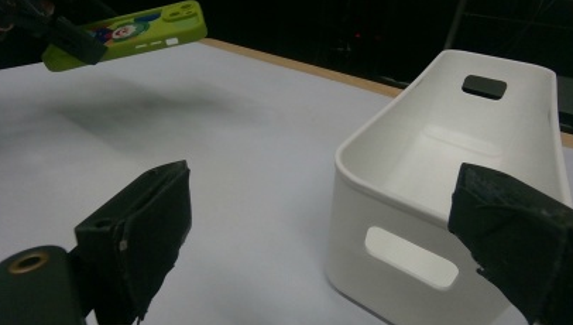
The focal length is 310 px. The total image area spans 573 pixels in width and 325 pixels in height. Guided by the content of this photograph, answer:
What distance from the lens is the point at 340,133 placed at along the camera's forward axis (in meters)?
0.35

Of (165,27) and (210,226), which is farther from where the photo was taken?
(165,27)

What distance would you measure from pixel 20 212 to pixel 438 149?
1.282 ft

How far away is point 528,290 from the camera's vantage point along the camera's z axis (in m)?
0.07

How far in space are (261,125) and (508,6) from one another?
1.63 meters

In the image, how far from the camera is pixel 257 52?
2.147 ft

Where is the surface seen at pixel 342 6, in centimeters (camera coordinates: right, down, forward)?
(34.1, -95.4, 185.5)

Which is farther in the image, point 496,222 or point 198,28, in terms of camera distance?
point 198,28

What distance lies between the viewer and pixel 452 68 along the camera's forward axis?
327mm

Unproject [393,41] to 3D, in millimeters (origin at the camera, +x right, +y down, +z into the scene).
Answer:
(696, -788, 1980)

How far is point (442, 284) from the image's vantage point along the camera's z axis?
0.654 ft

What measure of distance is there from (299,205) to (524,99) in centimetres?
25.0

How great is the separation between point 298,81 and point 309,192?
0.27 metres

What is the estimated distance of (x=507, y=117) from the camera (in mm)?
318

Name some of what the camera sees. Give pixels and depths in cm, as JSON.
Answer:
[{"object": "phone", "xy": [133, 28], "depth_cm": 30.4}]

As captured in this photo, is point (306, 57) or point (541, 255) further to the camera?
point (306, 57)

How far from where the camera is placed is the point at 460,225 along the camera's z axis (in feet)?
0.28

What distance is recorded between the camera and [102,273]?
0.06 m
